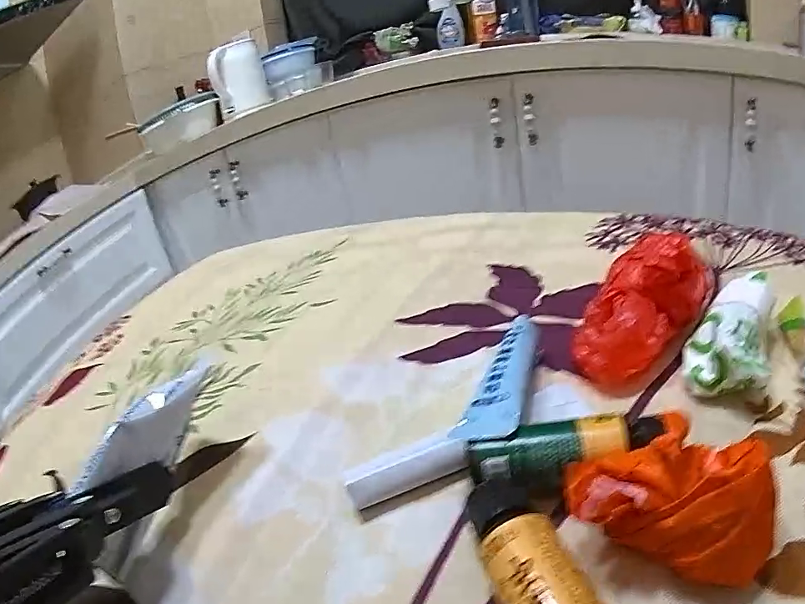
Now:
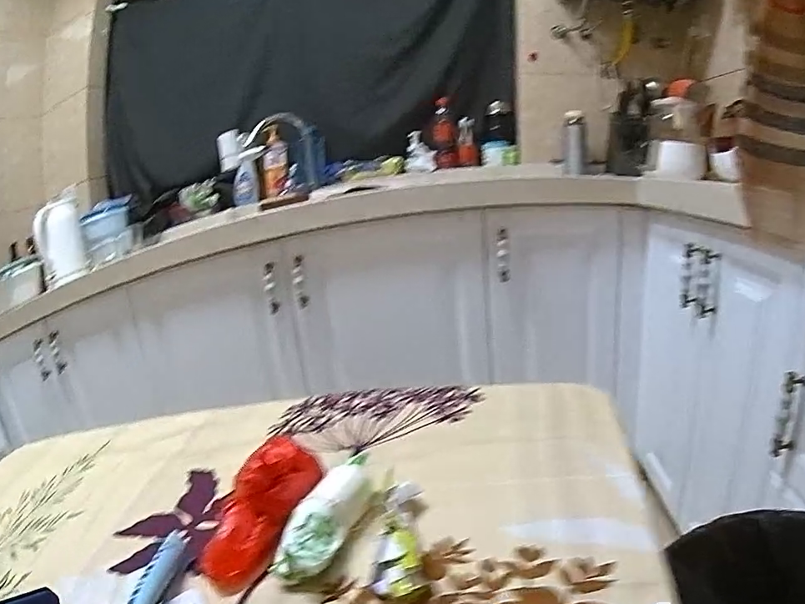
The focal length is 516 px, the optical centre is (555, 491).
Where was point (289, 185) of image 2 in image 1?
[502, 32]
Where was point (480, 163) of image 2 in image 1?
[708, 34]
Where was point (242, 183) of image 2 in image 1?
[446, 27]
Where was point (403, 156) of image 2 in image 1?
[626, 16]
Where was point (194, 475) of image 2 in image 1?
[500, 270]
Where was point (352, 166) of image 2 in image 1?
[571, 19]
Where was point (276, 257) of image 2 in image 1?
[503, 93]
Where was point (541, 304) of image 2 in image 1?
[783, 181]
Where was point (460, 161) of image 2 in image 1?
[687, 29]
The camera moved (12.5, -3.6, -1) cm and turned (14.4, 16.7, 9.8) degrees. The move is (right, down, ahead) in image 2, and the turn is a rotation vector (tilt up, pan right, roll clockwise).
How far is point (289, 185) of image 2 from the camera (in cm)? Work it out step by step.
Same point in image 1: (502, 32)
Lens distortion: too large to triangulate
Estimated depth ≈ 124.0 cm
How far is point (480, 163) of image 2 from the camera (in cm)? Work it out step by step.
Same point in image 1: (708, 34)
Lens distortion: too large to triangulate
Estimated depth ≈ 137.6 cm
